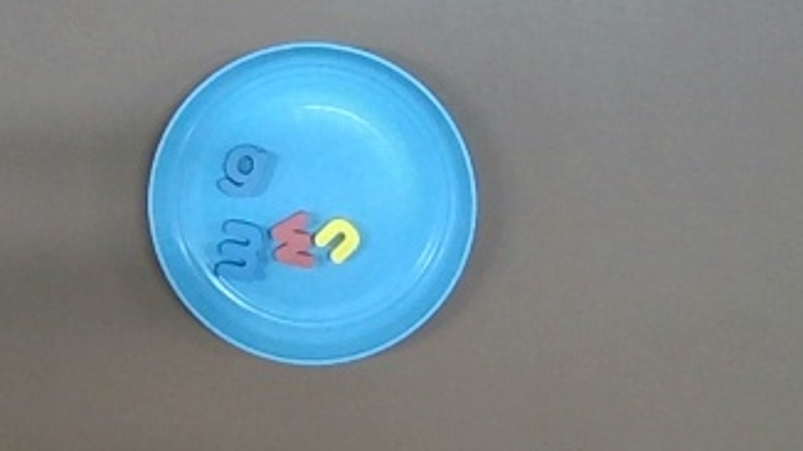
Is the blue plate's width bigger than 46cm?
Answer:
Nope.
